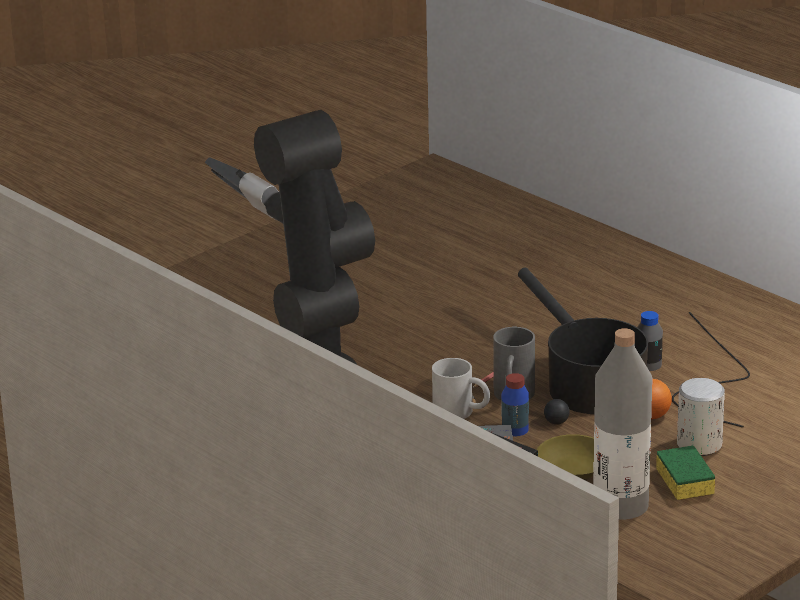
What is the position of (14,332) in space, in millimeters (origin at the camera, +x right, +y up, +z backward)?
(-686, -58, -4344)

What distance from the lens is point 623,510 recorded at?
3.833 m

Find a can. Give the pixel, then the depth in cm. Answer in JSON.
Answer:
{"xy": [701, 415], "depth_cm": 395.9}

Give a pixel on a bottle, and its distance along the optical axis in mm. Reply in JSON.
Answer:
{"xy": [653, 339], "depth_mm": 4218}

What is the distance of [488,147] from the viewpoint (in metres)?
4.927

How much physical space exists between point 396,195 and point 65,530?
972mm

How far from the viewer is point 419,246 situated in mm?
4688

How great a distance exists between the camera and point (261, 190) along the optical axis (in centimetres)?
422.1

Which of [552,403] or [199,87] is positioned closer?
[552,403]

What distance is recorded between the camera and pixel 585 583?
3404 millimetres

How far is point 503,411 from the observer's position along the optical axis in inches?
159.80

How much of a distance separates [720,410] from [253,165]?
9.258 feet

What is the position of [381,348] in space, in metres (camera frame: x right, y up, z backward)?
(-0.033, -0.086, -4.341)

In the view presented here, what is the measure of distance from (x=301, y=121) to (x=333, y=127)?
54mm

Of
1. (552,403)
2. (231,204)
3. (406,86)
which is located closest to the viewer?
(552,403)

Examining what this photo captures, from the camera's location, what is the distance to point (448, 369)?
414.3 cm

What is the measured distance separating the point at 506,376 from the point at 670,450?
1.050 feet

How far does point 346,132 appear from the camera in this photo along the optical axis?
675.9cm

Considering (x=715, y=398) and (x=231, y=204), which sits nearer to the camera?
(x=715, y=398)
